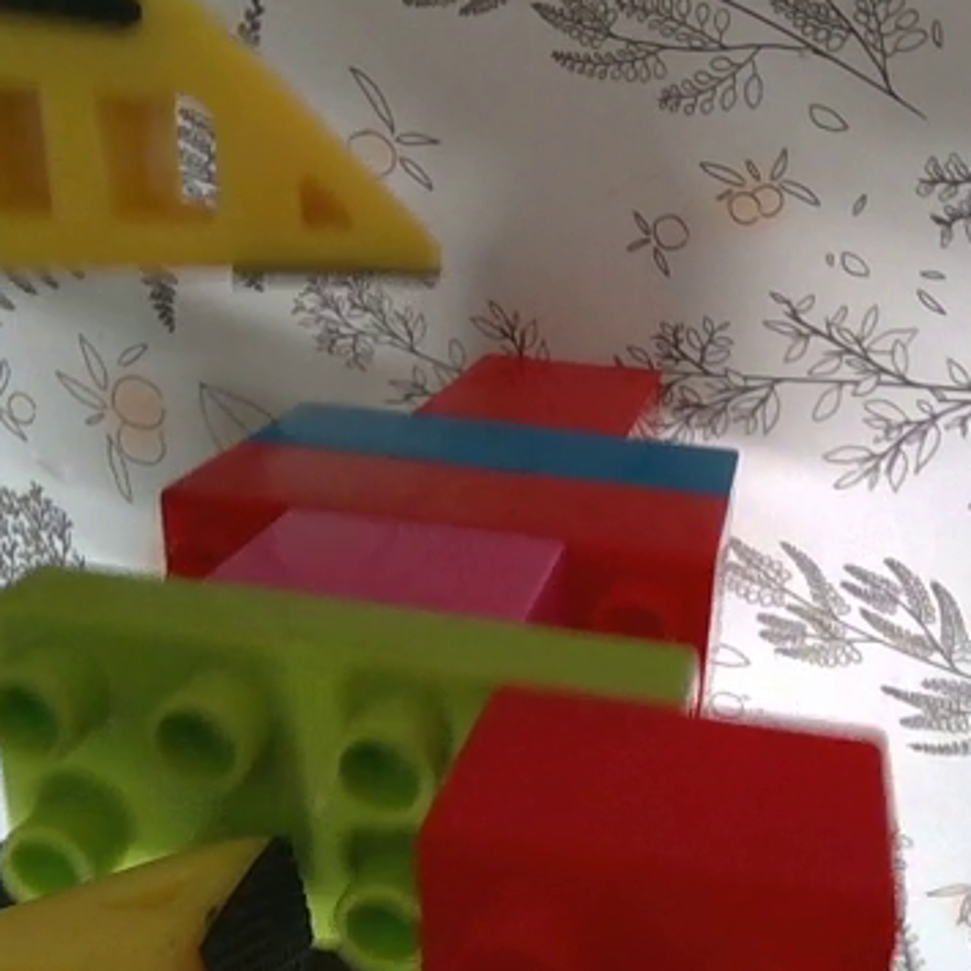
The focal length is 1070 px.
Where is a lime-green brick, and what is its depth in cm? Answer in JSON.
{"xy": [162, 717], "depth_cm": 9.1}
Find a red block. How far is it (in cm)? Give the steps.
Position in the image: (660, 923)
Edge pixels: (422, 913), (895, 913)
Size in the image = 895 - 422 = 473 px
Physical size ≈ 3.3 cm
Distance from the camera = focal length * physical size / size in the image = 1070 * 3.3 / 473 = 7.5 cm
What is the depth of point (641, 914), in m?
0.074
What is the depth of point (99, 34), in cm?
8.7
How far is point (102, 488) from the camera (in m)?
0.208
